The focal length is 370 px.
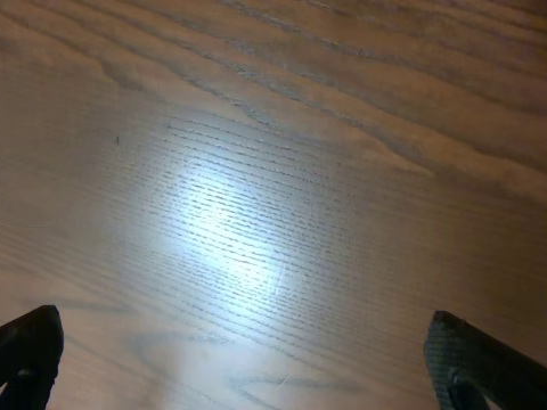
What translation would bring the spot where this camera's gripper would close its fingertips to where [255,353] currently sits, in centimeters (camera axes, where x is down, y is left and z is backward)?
(8.6, 0.7, -20.4)

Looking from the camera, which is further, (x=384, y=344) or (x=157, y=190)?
(x=384, y=344)

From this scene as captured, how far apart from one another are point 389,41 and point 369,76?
19mm

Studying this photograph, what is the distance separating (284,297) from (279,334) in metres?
0.036

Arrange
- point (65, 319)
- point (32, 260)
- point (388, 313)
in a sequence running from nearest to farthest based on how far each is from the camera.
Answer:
point (388, 313) → point (32, 260) → point (65, 319)

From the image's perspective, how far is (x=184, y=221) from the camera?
25.7cm

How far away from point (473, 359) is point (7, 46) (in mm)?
289

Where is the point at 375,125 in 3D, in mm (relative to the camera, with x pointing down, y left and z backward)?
(-45, -57, -214)

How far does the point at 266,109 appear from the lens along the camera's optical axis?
21.8 cm

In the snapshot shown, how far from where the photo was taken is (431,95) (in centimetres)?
20.3

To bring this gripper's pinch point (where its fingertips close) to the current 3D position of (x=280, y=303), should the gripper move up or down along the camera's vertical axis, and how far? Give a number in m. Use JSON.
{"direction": "down", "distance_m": 0.038}

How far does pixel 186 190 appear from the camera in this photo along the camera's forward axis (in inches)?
9.73

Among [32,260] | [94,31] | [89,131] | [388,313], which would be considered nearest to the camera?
[94,31]

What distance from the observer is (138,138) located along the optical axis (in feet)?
0.774

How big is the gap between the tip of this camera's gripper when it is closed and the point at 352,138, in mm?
153

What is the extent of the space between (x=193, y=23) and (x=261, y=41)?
0.132 ft

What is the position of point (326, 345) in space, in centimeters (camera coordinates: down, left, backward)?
(10.7, -4.0, -28.5)

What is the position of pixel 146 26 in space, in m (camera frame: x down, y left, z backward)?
(-0.103, 0.074, -0.207)

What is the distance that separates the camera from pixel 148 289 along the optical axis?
288mm

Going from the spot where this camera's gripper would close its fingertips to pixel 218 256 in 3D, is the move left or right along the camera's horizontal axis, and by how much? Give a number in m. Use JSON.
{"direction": "left", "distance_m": 0.032}

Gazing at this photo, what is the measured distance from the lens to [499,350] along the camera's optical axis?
0.075 metres

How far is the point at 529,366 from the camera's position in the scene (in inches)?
2.75

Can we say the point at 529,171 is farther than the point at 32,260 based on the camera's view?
No

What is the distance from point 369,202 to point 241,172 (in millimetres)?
82

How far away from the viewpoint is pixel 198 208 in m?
0.252

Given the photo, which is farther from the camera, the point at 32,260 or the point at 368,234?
the point at 32,260

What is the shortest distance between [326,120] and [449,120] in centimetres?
6.5
